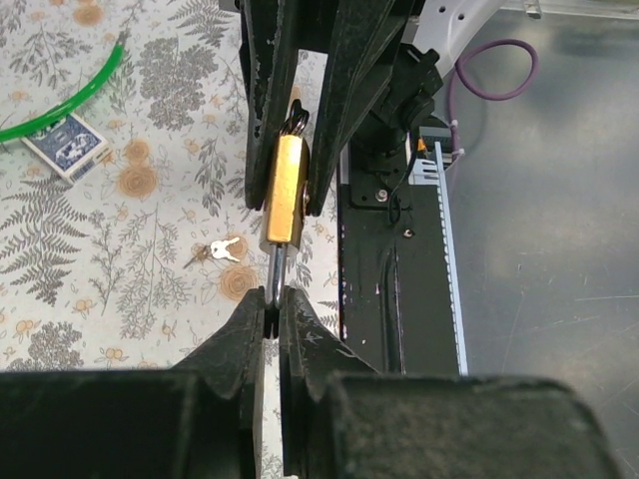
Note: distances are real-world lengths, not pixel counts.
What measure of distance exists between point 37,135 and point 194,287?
0.856 ft

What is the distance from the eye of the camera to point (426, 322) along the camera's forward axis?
1.526 ft

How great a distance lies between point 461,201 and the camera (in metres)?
0.53

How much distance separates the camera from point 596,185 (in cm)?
57.0

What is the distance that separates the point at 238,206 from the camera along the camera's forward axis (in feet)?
1.61

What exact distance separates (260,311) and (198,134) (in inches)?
17.84

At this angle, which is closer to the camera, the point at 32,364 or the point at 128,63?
the point at 32,364

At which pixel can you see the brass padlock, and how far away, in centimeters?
(285,190), 11.9 centimeters

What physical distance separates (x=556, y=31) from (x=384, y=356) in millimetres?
568

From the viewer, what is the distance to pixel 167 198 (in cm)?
48.2

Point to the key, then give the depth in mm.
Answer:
[221,249], 468 mm

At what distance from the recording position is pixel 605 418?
0.46 metres

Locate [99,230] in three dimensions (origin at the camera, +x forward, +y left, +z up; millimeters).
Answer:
(457, 244, 11)

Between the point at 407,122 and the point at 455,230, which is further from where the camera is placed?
the point at 455,230

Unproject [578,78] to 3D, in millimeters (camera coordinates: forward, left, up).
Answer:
(641, -368, 230)

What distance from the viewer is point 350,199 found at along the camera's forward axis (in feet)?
1.65

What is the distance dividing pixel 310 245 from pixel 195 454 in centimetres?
44.8

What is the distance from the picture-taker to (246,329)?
100mm

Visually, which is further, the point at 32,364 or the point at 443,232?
the point at 443,232
